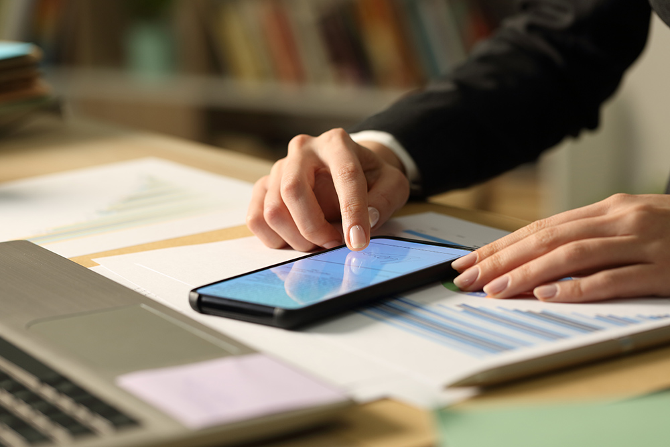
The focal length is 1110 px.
### Identify the one closer to the camera: the white shirt cuff or the purple sticky note.
The purple sticky note.

### Estimate depth: the smartphone. I need it in metres.
0.507 m.

### depth check: the spot at x=609, y=59 vs the spot at x=357, y=309, which is farther
The spot at x=609, y=59.

